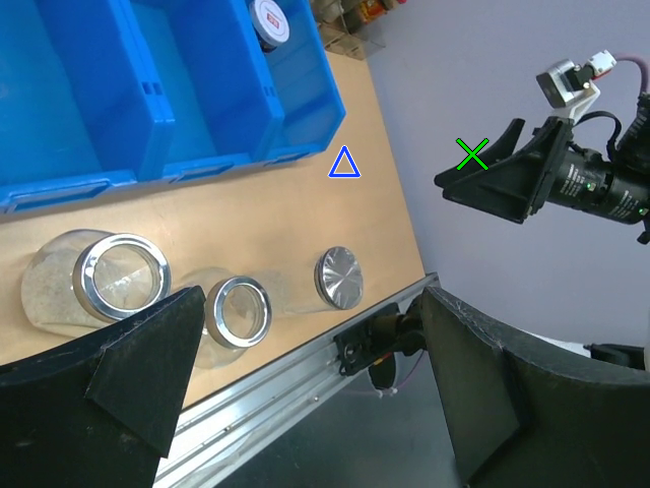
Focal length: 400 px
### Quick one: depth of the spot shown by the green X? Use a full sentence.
The distance from the camera to the spot shown by the green X is 82.6 cm.

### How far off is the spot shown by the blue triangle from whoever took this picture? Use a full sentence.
From the lens, the spot shown by the blue triangle is about 74.9 cm away.

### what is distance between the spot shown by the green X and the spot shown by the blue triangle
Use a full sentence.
A string stretched from the spot shown by the green X to the spot shown by the blue triangle would measure 28.1 cm.

